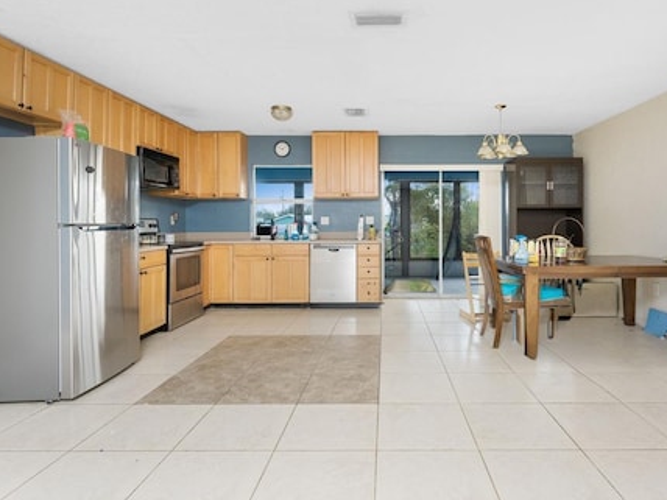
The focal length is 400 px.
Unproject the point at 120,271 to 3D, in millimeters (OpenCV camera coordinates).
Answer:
(-1572, 147, 3301)

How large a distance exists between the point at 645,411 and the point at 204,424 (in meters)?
2.60

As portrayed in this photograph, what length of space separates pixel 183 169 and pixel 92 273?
2851 millimetres

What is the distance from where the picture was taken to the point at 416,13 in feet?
7.79

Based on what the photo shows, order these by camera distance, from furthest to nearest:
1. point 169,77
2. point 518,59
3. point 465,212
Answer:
point 465,212, point 169,77, point 518,59

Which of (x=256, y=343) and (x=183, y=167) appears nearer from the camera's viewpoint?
(x=256, y=343)

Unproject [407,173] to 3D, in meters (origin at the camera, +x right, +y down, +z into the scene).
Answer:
(1.16, -1.18, 5.98)

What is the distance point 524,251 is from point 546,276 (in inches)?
15.2

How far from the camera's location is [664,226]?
369 centimetres

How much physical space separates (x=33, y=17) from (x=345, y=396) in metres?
3.15

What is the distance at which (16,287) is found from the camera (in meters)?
2.89

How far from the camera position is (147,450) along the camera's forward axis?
2265 millimetres

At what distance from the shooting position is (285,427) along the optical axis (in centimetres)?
239

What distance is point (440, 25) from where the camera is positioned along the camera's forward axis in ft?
8.24

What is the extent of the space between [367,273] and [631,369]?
322 centimetres

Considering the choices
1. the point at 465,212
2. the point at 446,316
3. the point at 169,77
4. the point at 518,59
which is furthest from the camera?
the point at 465,212

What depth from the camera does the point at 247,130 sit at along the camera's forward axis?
578 cm

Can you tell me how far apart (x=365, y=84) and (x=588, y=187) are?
3.65m

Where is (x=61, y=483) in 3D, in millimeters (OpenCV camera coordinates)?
(-1177, 1023, 2041)

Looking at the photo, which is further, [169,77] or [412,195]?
[412,195]

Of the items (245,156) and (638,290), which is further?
(245,156)

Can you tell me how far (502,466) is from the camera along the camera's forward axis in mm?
1866

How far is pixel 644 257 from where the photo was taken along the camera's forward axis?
3751 millimetres
